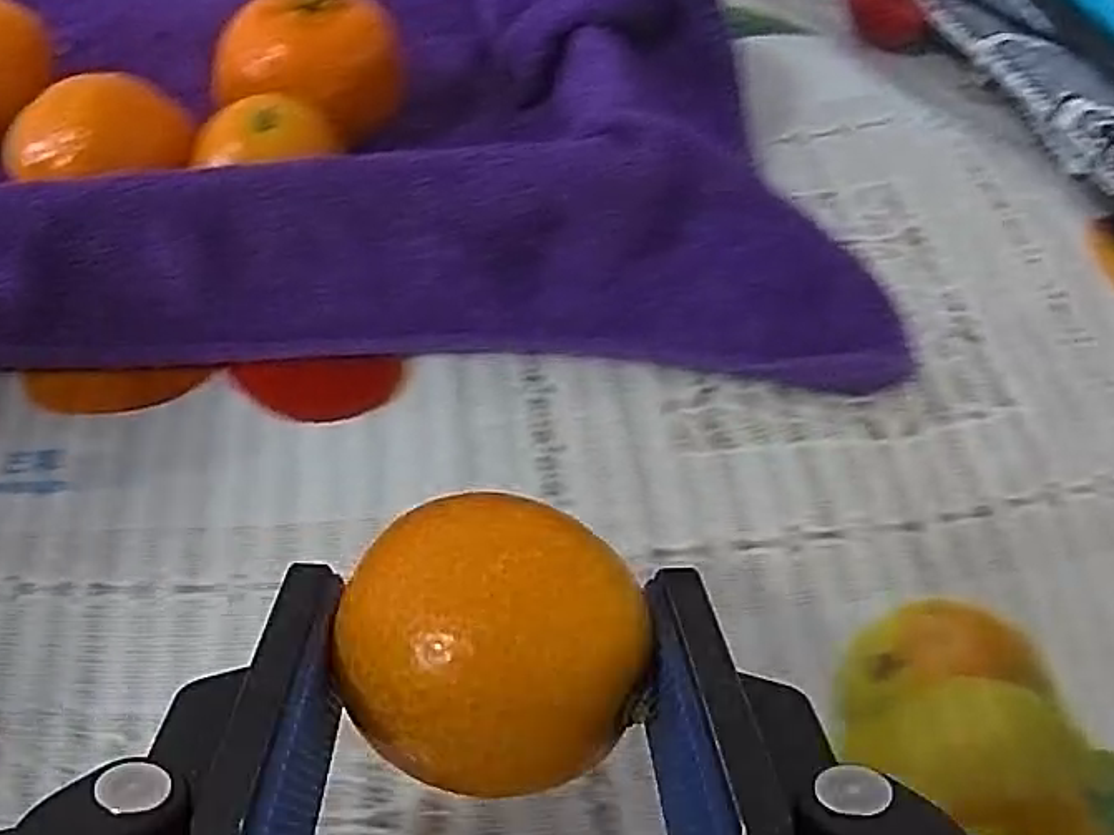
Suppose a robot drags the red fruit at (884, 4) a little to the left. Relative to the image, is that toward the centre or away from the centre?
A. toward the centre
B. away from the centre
A

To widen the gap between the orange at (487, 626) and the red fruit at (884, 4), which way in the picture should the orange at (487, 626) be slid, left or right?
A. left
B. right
A

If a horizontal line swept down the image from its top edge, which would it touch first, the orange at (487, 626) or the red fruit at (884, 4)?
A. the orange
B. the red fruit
B

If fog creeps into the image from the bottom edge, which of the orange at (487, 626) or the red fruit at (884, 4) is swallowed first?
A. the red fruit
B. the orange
B

